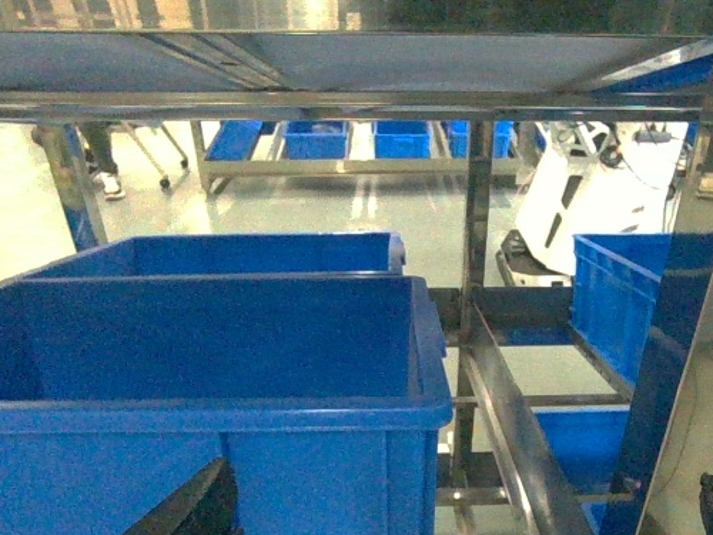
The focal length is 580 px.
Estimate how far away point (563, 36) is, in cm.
17.4
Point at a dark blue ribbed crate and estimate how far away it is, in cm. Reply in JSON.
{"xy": [297, 253], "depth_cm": 99.3}
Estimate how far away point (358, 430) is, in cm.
34.6
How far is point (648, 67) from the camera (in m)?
0.270
